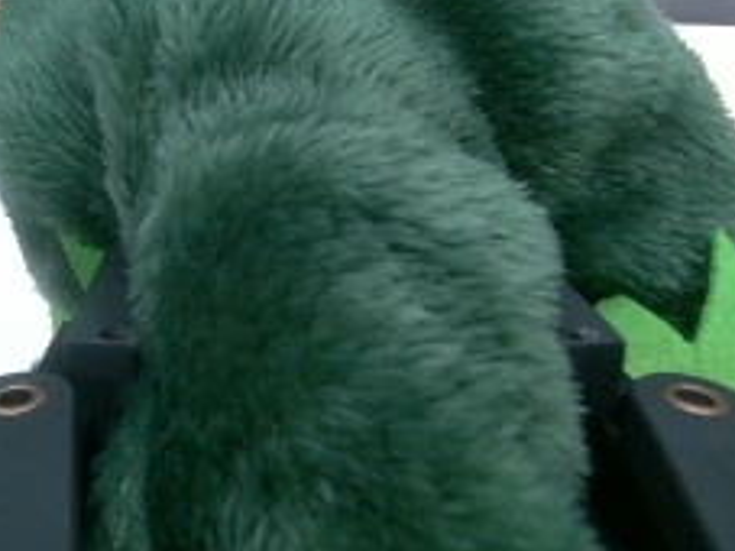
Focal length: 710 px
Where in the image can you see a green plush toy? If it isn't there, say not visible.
(331, 179)
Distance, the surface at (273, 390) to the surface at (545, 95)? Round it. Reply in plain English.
Measured point to point, the surface at (273, 390) and the surface at (545, 95) are 2 inches apart.
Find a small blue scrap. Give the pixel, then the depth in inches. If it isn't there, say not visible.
not visible
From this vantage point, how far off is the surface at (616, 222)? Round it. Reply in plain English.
The range from the camera to the surface at (616, 222) is 4 inches.
